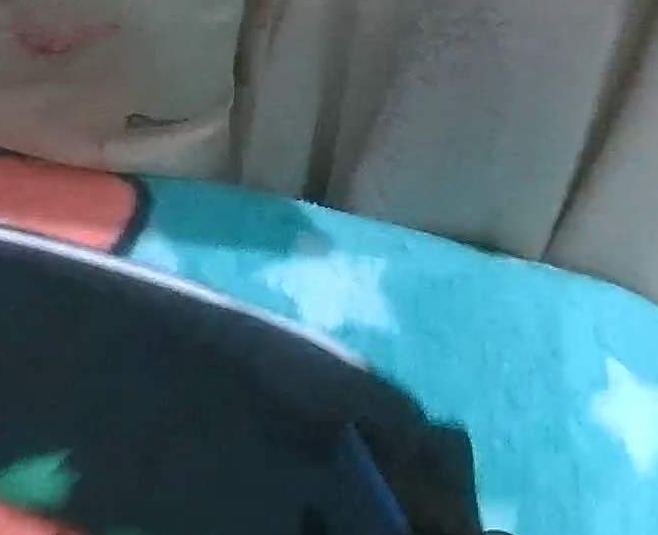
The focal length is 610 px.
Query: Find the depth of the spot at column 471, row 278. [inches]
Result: That's 11.2 in.
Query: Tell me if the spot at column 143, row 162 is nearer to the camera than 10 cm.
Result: No
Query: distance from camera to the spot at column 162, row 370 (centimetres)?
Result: It's roughly 19.8 cm from the lens.
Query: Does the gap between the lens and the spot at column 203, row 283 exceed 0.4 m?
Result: No
